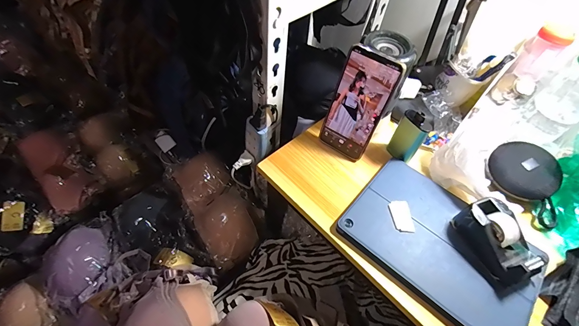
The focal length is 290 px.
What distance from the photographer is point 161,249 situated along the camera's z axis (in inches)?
22.68

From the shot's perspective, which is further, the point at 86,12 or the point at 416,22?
the point at 86,12

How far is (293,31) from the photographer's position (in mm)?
638

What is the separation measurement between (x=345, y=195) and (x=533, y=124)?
1.053 feet

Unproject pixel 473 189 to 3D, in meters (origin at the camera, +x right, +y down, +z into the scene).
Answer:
(0.258, 0.037, 0.413)

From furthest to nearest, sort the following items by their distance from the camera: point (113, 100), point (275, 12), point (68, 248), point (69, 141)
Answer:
1. point (113, 100)
2. point (69, 141)
3. point (68, 248)
4. point (275, 12)

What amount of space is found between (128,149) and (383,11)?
0.748m

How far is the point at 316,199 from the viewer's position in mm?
440

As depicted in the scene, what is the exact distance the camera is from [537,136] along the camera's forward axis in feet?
1.535

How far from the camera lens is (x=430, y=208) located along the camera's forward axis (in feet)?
1.372

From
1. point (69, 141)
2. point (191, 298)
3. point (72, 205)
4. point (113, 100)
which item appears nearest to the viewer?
point (191, 298)

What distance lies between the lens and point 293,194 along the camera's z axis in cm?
44.0

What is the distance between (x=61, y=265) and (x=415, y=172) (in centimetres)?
63.4

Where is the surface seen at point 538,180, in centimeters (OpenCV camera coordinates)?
(35.9, 2.5, 42.5)

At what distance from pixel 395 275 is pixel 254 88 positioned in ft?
1.065

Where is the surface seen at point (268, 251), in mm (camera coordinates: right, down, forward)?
(-41, 170, 563)

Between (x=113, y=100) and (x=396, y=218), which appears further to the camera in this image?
(x=113, y=100)

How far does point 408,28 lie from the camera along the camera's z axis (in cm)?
55.5

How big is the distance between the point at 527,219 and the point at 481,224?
0.418 ft

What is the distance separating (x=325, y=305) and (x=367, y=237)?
19.1 cm

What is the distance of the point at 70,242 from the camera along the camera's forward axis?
55.6 cm

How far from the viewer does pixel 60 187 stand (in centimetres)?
73.9
